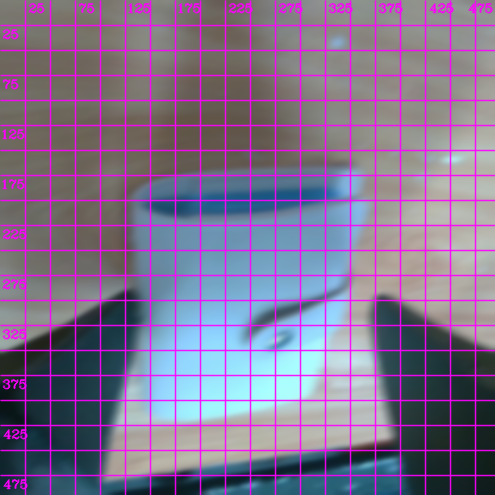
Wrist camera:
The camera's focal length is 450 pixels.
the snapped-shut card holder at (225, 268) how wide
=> 0.075 meters
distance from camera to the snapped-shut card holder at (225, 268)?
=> 0.136 meters
